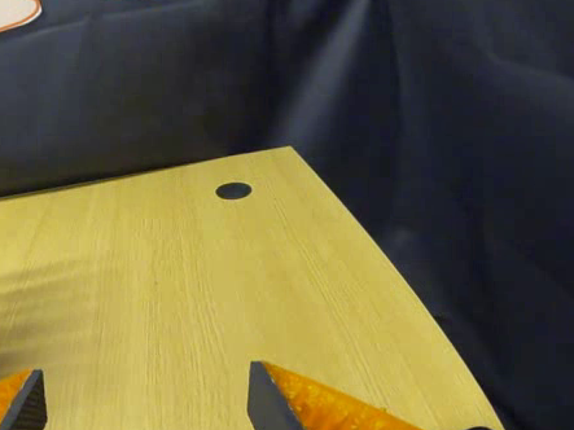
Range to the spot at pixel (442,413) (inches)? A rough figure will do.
Around 12 inches.
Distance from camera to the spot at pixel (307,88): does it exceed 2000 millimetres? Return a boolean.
False
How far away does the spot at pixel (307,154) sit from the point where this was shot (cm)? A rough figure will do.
Around 83 centimetres.
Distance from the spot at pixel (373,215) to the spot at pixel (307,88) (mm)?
Around 384 millimetres.
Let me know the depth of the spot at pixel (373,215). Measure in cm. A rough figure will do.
Around 99 centimetres.
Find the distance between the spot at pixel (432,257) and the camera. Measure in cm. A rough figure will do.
Around 92 centimetres.
